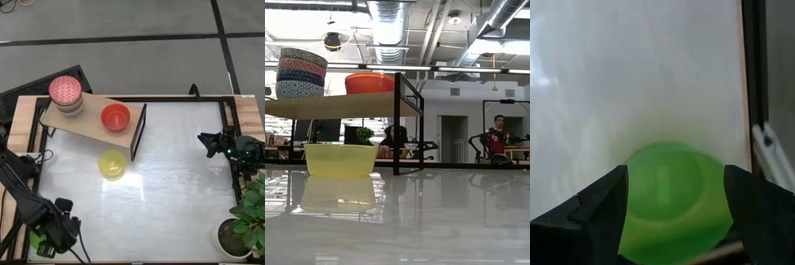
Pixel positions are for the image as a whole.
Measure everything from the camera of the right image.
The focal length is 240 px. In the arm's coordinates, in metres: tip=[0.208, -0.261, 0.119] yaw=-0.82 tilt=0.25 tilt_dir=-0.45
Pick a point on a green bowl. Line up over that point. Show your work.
Green bowl: at (673, 202)
Going straight down, the gripper lands at: (627, 113)
Error right in the image: about 0.055 m
Error up in the image: about -0.118 m
Image right, in the arm's axes = (cos(yaw), sin(yaw)) = (cos(-0.82), sin(-0.82)) = (0.682, -0.731)
Image up, in the arm's axes = (-sin(yaw), cos(yaw)) = (0.731, 0.682)
Move = error right * image right + error up * image up = 0.055 * (0.682, -0.731) + (-0.118) * (0.731, 0.682) = (-0.049, -0.121) m
Target = tip + move = (0.208, -0.261) + (-0.049, -0.121) = (0.159, -0.382) m
Distance to move = sqrt((-0.049)^2 + (-0.121)^2) = 0.131 m
Lined up already (within 0.02 m)? 0.131 >= 0.02, so no
